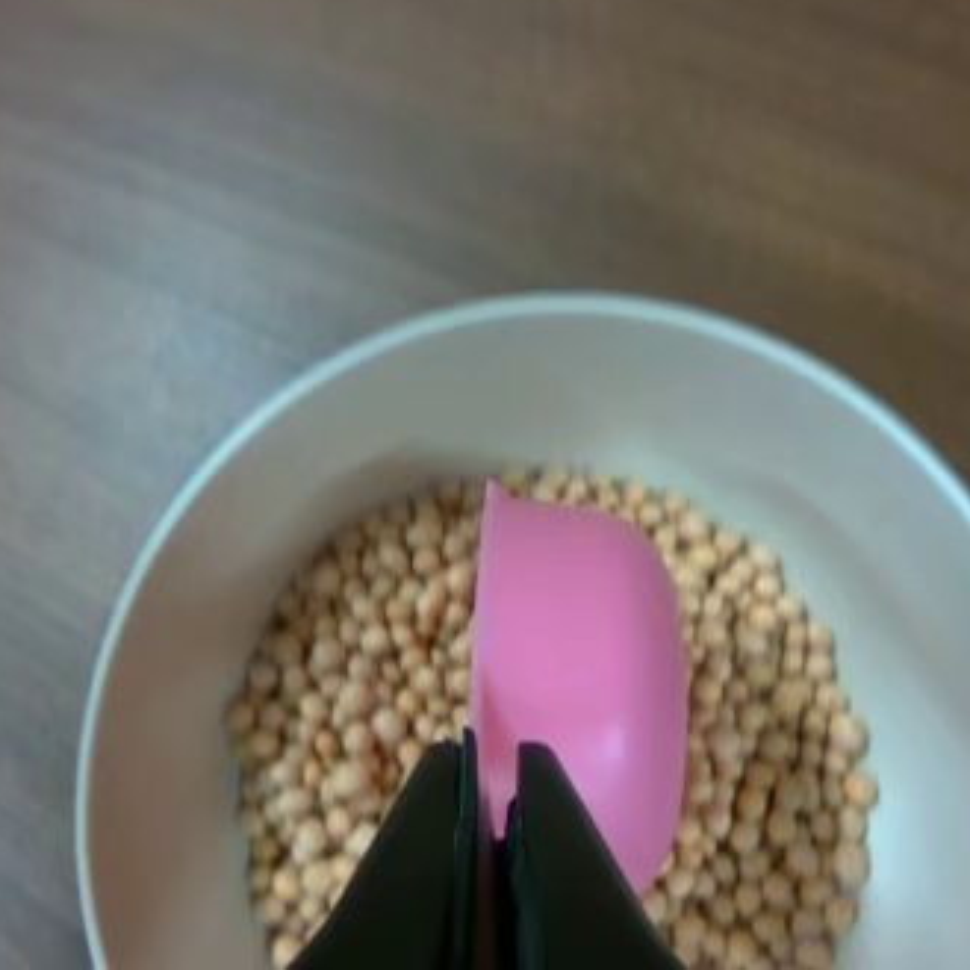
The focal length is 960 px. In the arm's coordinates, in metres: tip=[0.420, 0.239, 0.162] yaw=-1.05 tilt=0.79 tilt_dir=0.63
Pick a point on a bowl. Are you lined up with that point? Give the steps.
Bowl: at (629, 384)
Where the gripper would land, going straight down: (561, 792)
Error right in the picture ~ 0.018 m
Error up in the picture ~ 0.080 m
Picture right, in the arm's axes = (cos(yaw), sin(yaw)) = (cos(-1.05), sin(-1.05)) = (0.498, -0.867)
Picture up, in the arm's axes = (-sin(yaw), cos(yaw)) = (0.867, 0.498)
Move = error right * picture right + error up * picture up = 0.018 * (0.498, -0.867) + 0.080 * (0.867, 0.498) = (0.078, 0.024) m
Target = tip + move = (0.420, 0.239) + (0.078, 0.024) = (0.498, 0.263) m
Length of the move = sqrt(0.078**2 + 0.024**2) = 0.082 m
Lined up (within 0.02 m)? 0.082 >= 0.02, so no
